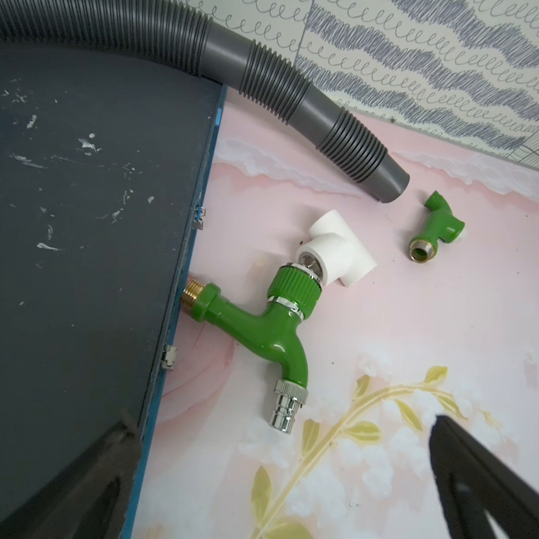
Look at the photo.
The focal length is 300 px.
### If the green fitting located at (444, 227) is handed over to where the green tap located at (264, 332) sits, which way does it travel in the image, right or left?
left

### If x increases rightward in the image, is the image x of the green tap minus the image x of the green fitting negative or positive?
negative

### Measuring in pixels up from the bottom edge of the photo, is the green fitting at a lesser height than the green tap?
no

### Suppose the gripper picks items starting from the bottom of the frame and working up. Which of the green tap or the green fitting does it pick first?
the green tap

### Is it false that the green fitting is closer to the camera than the green tap?
yes

